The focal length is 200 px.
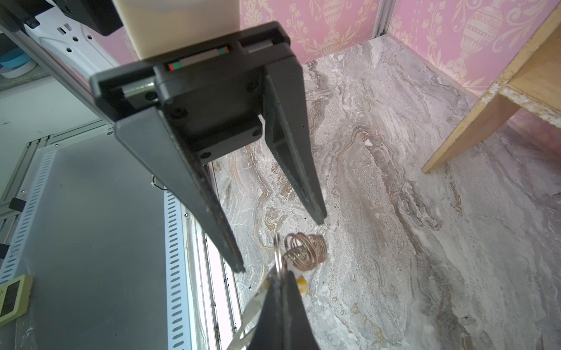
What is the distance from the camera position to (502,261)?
13.32 inches

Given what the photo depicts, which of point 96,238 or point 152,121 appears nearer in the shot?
point 152,121

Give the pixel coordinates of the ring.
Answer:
(278, 257)

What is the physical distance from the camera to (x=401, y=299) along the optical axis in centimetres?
32.9

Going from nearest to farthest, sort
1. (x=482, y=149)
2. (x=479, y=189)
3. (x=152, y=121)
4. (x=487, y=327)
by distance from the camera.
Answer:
(x=152, y=121)
(x=487, y=327)
(x=479, y=189)
(x=482, y=149)

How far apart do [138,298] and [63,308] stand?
0.152m

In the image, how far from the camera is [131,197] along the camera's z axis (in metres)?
0.498

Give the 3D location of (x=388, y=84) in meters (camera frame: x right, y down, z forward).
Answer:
(0.317, -0.241, 0.590)

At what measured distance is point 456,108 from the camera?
0.514m

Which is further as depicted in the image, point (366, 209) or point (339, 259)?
point (366, 209)

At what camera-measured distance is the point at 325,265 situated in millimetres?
368

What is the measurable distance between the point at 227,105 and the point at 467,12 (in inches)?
28.57

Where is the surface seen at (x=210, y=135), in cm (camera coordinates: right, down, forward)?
(-4.8, -2.2, 13.3)

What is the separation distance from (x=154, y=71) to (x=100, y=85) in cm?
2.3

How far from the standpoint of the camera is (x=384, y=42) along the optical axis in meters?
0.699

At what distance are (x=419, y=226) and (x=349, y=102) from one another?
0.352 metres

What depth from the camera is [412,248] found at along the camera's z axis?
0.365 m

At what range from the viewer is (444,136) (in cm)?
47.7
